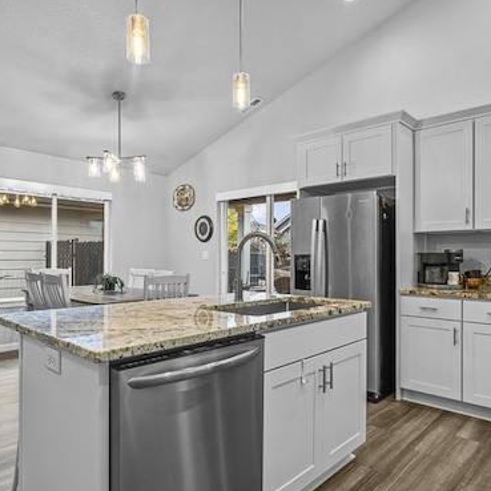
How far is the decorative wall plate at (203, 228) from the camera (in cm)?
599.6
